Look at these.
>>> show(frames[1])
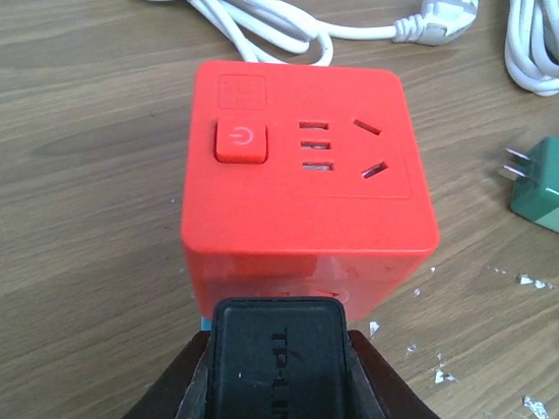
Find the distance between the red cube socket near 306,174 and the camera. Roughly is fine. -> 10 cm
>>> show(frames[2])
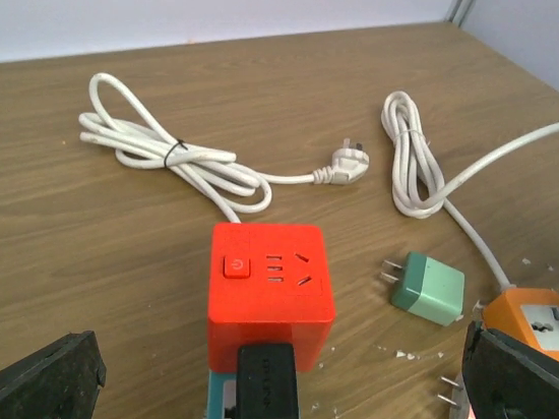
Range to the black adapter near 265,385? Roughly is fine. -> 17 cm
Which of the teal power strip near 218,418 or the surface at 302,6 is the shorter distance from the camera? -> the teal power strip near 218,418
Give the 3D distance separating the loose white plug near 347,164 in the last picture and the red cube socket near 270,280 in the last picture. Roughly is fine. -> 20 cm
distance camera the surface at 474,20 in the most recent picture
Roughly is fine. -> 74 cm
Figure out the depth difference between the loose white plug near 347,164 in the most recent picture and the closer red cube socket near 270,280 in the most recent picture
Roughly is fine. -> 17 cm
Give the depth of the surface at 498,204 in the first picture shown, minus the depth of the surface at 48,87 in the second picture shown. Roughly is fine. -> -20 cm
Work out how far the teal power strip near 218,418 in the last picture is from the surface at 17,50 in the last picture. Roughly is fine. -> 46 cm
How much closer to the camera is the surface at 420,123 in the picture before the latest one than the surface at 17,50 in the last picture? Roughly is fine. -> 21 cm
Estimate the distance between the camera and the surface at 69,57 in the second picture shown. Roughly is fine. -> 45 cm
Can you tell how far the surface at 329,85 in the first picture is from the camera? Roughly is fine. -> 11 cm
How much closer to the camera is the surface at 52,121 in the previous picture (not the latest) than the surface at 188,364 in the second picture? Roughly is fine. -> 5 cm
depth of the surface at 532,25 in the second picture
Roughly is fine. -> 66 cm
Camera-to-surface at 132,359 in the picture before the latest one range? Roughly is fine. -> 15 cm
